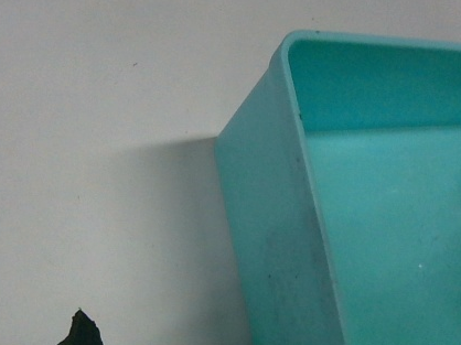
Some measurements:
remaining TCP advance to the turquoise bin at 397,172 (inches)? 9.4
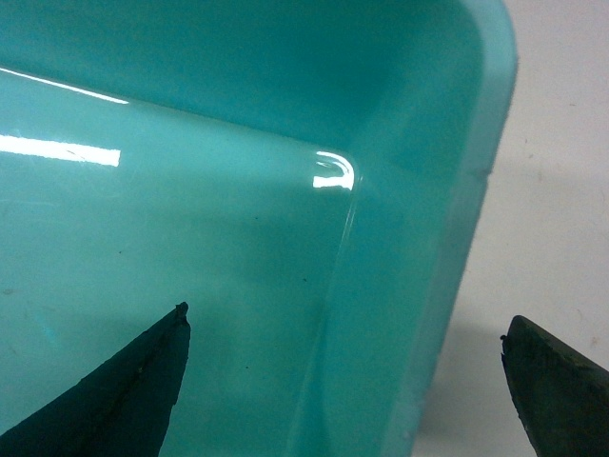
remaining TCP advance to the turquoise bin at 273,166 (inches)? 2.4
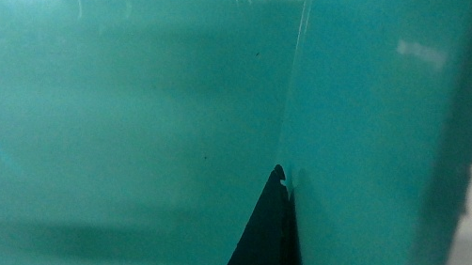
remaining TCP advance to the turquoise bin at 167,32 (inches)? 1.7
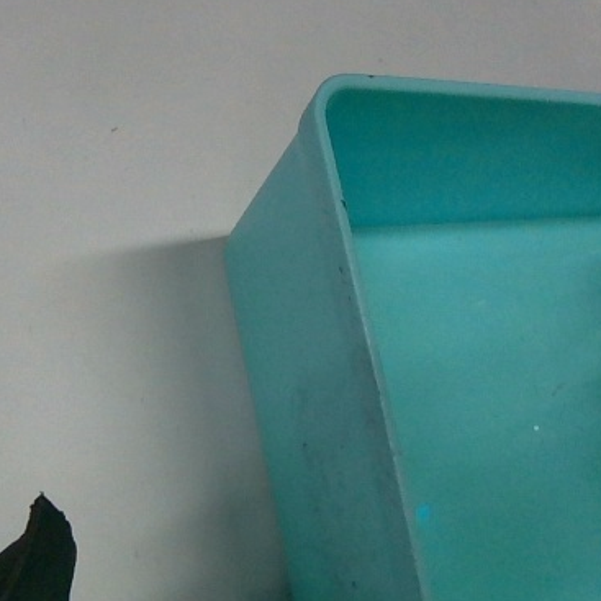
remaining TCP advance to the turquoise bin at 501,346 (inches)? 8.5
